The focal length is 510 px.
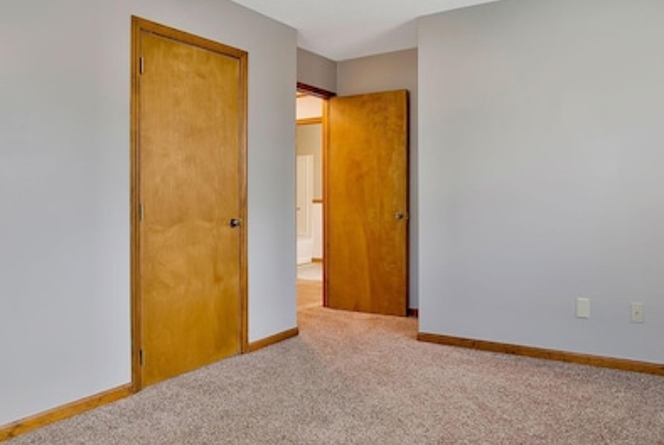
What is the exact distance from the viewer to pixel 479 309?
3.64m

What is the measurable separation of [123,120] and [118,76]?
0.24 metres

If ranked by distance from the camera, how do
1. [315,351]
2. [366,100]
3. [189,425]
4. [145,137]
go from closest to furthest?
[189,425], [145,137], [315,351], [366,100]

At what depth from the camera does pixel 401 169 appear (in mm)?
4591

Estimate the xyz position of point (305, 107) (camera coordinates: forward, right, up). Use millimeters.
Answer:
(7509, -357, 1721)

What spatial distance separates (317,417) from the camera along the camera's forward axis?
2610 mm

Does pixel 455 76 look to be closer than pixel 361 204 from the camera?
Yes

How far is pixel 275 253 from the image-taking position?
4003 millimetres

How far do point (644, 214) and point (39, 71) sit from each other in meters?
3.45

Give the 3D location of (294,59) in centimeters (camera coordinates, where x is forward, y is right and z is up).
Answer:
(415, -29, 134)

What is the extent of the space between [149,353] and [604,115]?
3.19 m

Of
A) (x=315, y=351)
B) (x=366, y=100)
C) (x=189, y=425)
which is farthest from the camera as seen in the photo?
(x=366, y=100)

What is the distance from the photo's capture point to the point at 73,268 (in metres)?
2.80

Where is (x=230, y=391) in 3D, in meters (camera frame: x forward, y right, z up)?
(3.03, -0.57, -0.97)

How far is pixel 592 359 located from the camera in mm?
3164

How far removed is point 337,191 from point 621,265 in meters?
2.67

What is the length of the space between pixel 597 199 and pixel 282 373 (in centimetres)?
231

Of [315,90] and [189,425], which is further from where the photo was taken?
[315,90]

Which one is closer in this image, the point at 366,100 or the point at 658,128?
the point at 658,128

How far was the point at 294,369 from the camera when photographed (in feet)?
11.0

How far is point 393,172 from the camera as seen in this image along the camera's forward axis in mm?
4636

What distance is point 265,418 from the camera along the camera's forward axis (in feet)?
8.63

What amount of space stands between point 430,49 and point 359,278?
224 cm
